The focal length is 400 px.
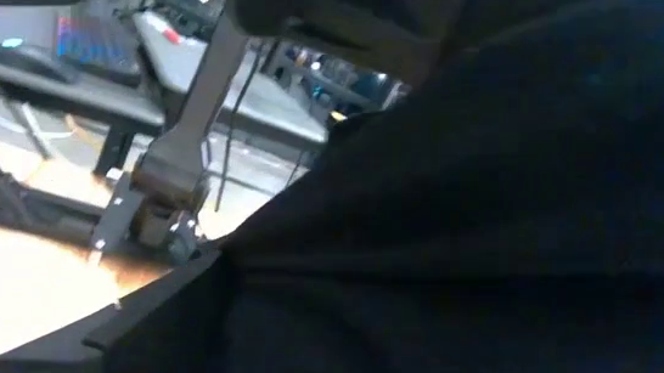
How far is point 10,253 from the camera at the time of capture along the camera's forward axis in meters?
0.406

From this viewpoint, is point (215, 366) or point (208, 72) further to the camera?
point (208, 72)

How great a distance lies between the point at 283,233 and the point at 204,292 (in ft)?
0.079

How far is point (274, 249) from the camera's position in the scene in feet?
0.287

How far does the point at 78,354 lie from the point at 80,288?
1.431ft

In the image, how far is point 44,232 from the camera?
45.2 cm

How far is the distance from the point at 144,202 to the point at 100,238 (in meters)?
0.066

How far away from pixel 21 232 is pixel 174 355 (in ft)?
1.572

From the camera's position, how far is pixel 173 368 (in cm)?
7.7

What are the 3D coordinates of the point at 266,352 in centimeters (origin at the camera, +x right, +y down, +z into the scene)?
(-1.4, 3.6, 8.4)

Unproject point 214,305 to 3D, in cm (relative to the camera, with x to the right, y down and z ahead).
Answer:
(-2.9, 2.9, 9.5)

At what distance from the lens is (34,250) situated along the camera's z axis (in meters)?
0.424

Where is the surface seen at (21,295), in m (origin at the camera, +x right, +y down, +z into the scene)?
(-0.300, 0.106, 0.373)

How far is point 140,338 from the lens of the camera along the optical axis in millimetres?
65

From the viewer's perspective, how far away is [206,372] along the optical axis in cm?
9.0

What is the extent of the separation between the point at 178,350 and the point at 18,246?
1.511 feet

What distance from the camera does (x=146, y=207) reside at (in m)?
0.483

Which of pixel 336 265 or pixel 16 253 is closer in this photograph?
pixel 336 265

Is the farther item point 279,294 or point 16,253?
point 16,253

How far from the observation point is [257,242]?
3.53 inches

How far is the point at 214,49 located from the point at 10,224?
0.992ft
